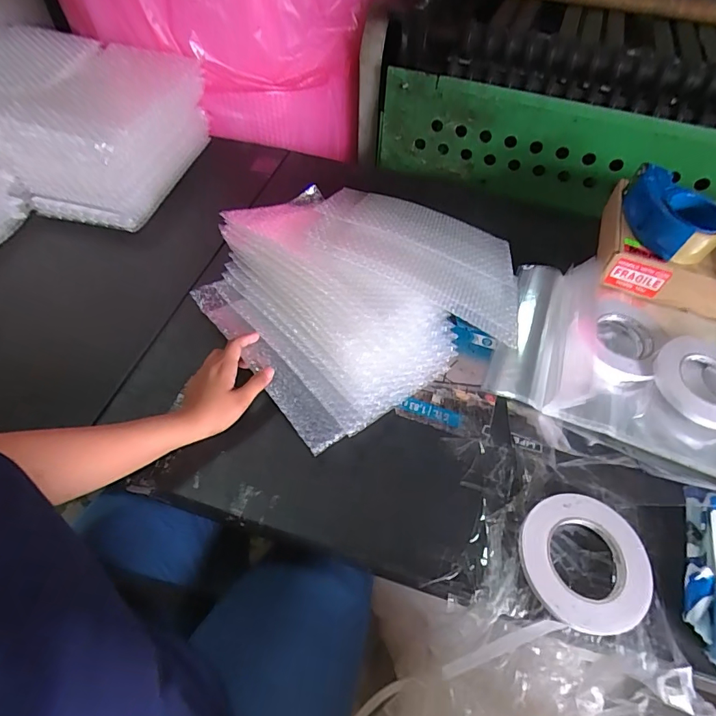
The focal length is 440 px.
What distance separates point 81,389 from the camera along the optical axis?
844 mm

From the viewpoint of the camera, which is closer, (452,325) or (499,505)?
(499,505)

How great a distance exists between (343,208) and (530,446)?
0.42 metres

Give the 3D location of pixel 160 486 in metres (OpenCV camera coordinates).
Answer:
(-0.222, 0.145, 0.498)

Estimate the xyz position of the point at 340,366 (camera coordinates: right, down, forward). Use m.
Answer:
(-0.022, 0.011, 0.535)

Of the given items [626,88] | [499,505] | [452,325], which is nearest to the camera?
[499,505]

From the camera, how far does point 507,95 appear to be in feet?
2.69

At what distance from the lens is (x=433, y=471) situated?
20.76 inches

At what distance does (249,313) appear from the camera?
0.60 m

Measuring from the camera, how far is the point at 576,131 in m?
0.84

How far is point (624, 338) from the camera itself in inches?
26.02

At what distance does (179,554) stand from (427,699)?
30.8 centimetres

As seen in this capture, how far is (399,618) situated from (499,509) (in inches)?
14.91

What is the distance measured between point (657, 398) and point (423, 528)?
0.38m

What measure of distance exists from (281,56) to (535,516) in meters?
0.85

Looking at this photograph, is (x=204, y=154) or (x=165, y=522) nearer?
(x=165, y=522)

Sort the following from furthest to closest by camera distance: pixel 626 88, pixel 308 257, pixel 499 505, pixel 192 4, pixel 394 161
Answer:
pixel 394 161
pixel 626 88
pixel 192 4
pixel 308 257
pixel 499 505

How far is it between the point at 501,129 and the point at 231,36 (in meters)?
0.53

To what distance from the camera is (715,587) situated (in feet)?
1.44

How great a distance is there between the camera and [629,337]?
2.151 feet

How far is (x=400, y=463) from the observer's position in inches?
20.91

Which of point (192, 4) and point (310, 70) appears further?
point (310, 70)

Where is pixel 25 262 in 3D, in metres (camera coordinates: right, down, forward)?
(-0.582, -0.167, 0.775)
